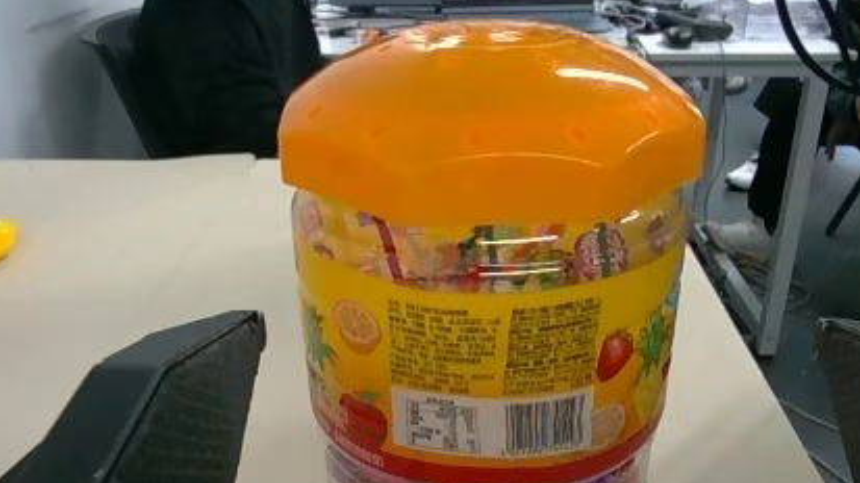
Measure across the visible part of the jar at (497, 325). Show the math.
True size ≈ 12.3 cm
Opposite edges: (298, 293), (672, 353)
Size in pixels = √((672 − 298)² + (353 − 293)²) = 379 px
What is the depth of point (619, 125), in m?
0.218
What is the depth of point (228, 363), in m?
0.090
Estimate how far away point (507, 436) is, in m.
0.251
